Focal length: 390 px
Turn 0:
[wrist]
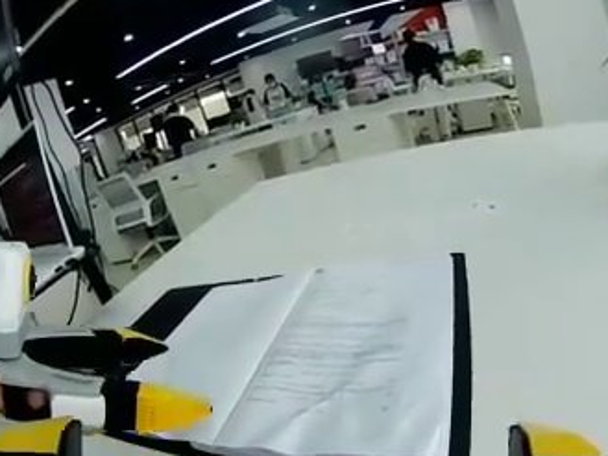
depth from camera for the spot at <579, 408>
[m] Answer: 0.21
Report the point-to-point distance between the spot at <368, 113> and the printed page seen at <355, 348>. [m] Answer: 2.43
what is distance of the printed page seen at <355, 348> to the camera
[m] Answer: 0.35
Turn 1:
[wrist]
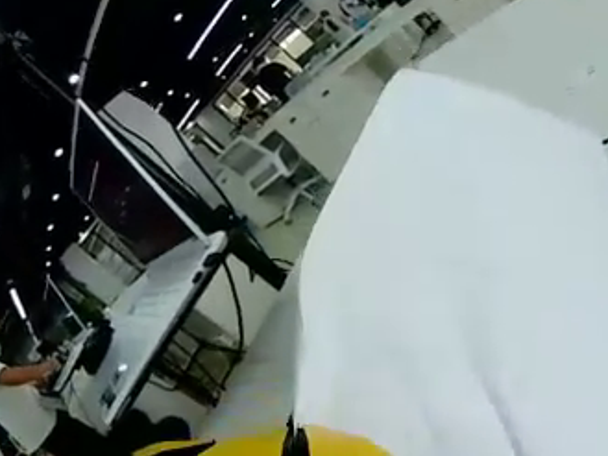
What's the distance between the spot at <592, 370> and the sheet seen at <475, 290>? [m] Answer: 0.12
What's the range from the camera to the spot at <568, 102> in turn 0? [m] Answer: 2.22
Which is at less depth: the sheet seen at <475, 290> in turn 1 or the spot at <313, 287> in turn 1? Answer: sheet seen at <475, 290> in turn 1
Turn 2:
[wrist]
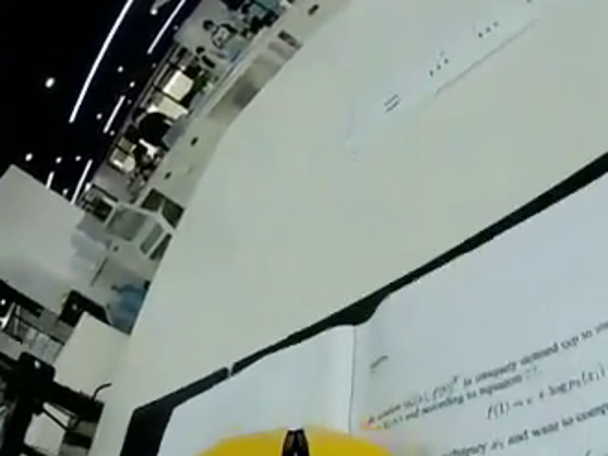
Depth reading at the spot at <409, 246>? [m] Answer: 0.16
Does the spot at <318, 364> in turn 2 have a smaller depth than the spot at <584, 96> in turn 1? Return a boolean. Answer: True
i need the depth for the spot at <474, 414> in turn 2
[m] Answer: 0.08
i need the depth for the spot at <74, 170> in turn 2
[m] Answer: 4.97
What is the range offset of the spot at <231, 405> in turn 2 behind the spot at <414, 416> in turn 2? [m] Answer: 0.09
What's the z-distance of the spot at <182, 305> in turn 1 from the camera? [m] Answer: 0.42
